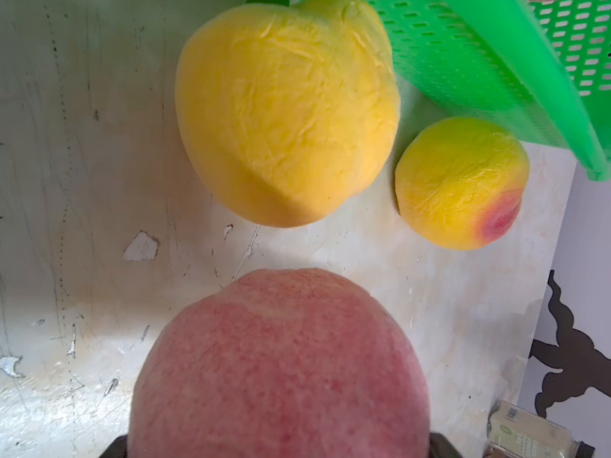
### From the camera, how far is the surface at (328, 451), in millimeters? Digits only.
67

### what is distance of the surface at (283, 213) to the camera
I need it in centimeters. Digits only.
11.8

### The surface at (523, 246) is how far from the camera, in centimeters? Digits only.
50.1

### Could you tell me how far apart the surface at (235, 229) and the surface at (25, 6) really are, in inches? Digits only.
4.0

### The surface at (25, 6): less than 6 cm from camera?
no

